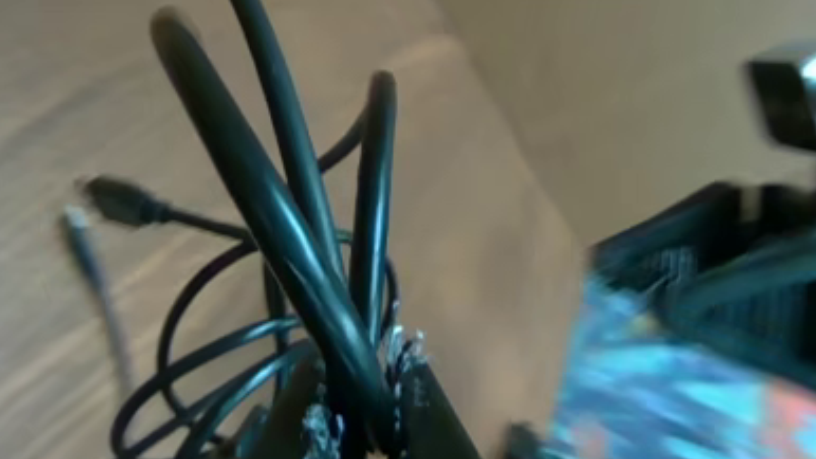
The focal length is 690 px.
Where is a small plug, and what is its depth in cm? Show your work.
Position in the image: (125, 204)
Opposite edges: (86, 191), (165, 214)
Apparent size = sqrt((165 - 86)^2 + (214 - 191)^2) = 82 px
Real size: about 5.4 cm
Distance from the camera = focal length * real size / apparent size = 690 * 5.4 / 82 = 45.4 cm
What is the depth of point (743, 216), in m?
0.305
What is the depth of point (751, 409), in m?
1.069
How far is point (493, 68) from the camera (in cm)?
98.6
